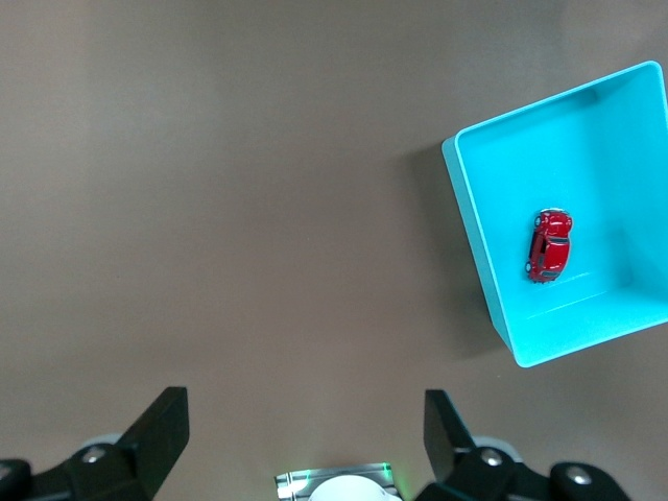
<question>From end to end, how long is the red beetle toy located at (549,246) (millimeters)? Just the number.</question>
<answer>100</answer>
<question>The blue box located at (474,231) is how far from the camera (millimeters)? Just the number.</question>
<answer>512</answer>
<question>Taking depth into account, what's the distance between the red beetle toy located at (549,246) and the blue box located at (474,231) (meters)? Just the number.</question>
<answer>0.111</answer>
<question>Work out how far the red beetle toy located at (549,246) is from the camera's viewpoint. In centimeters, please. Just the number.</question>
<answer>53.3</answer>
